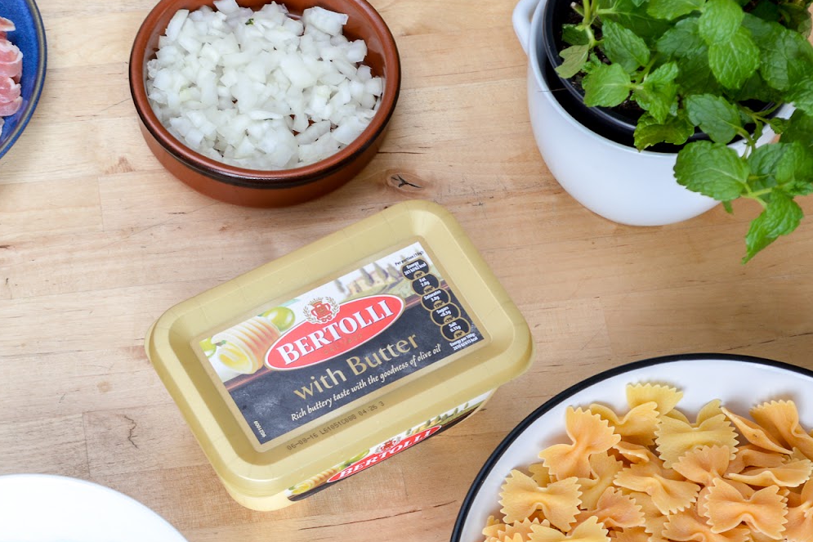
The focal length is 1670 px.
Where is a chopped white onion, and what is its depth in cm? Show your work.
Pixel: (262, 85)
Edge pixels: (147, 72), (380, 96)
Size in pixels = sqrt((380 - 147)**2 + (96 - 72)**2) = 234 px
Physical size ~ 11.4 cm
Depth = focal length * physical size / size in pixels = 1670 * 11.4 / 234 = 81.4 cm
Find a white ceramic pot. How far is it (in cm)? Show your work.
Pixel: (601, 156)
Edge pixels: (512, 15), (667, 224)
Size in pixels = sqrt((667 - 512)**2 + (224 - 15)**2) = 260 px
Physical size ~ 12.2 cm
Depth = focal length * physical size / size in pixels = 1670 * 12.2 / 260 = 78.4 cm
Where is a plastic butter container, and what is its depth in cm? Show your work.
Pixel: (338, 353)
Edge pixels: (186, 418), (500, 288)
Size in pixels = sqrt((500 - 186)**2 + (418 - 288)**2) = 340 px
Physical size ~ 14.7 cm
Depth = focal length * physical size / size in pixels = 1670 * 14.7 / 340 = 72.2 cm
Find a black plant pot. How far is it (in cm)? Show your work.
Pixel: (575, 91)
Edge pixels: (541, 19), (663, 152)
Size in pixels = sqrt((663 - 541)**2 + (152 - 19)**2) = 180 px
Physical size ~ 8.2 cm
Depth = focal length * physical size / size in pixels = 1670 * 8.2 / 180 = 76.1 cm
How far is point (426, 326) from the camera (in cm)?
72.3
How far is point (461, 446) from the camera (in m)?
0.79
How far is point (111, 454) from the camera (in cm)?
78.2
